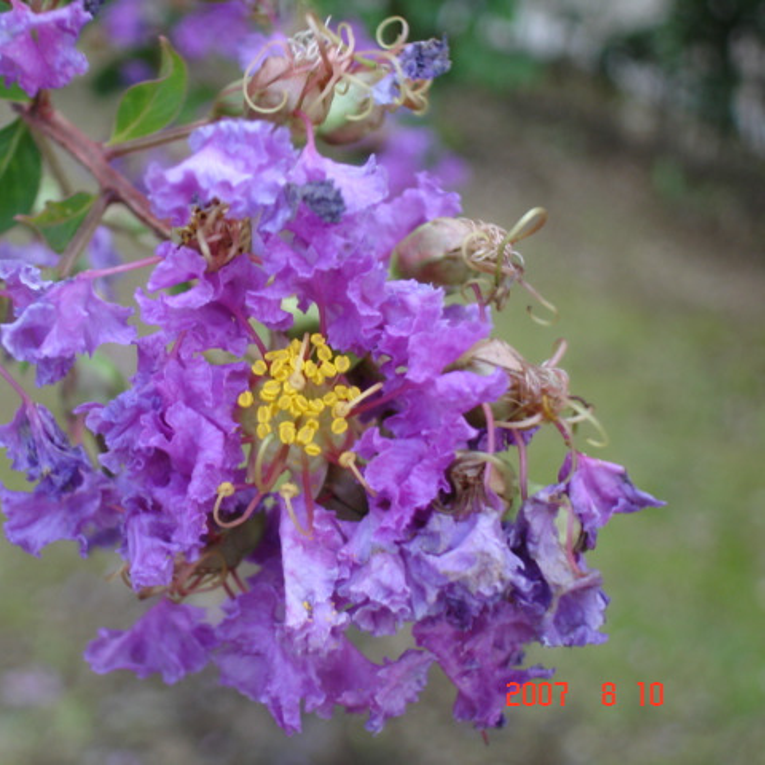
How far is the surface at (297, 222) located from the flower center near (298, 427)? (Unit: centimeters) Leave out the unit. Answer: 2
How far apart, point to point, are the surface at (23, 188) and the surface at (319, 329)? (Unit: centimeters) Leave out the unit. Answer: 5
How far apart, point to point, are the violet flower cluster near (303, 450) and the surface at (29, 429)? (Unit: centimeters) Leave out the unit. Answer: 3
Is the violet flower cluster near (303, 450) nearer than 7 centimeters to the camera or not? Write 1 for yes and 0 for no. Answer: 0
